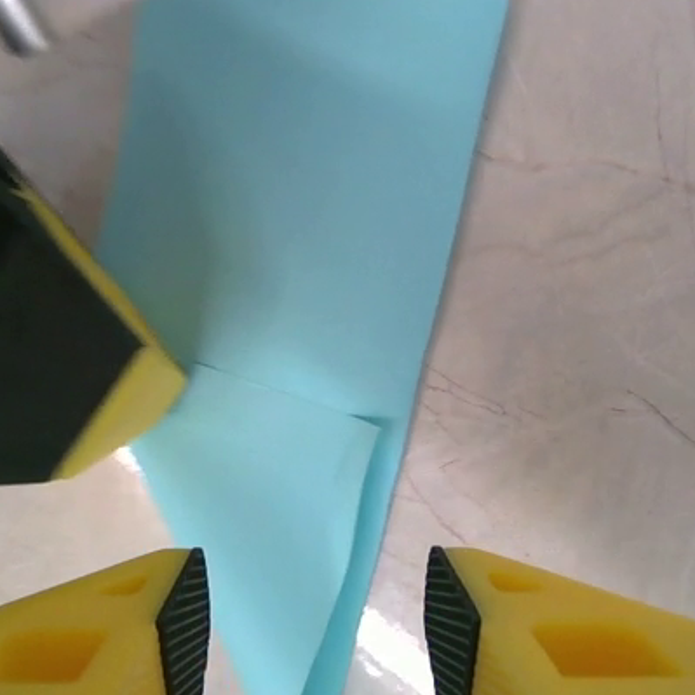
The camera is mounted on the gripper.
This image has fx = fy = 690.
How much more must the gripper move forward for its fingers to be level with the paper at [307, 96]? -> Around 11 centimetres forward.
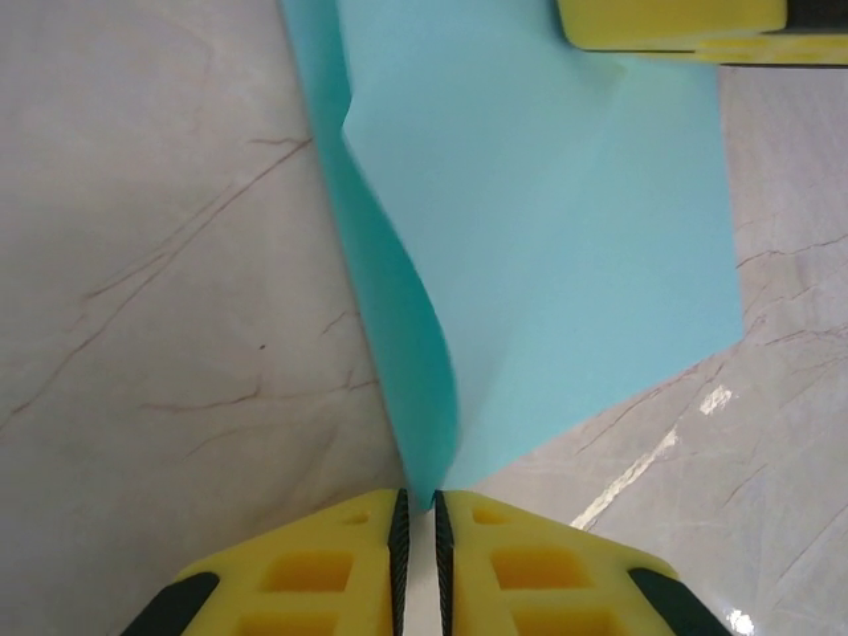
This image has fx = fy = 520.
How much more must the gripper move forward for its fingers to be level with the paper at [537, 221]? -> Around 3 centimetres forward.
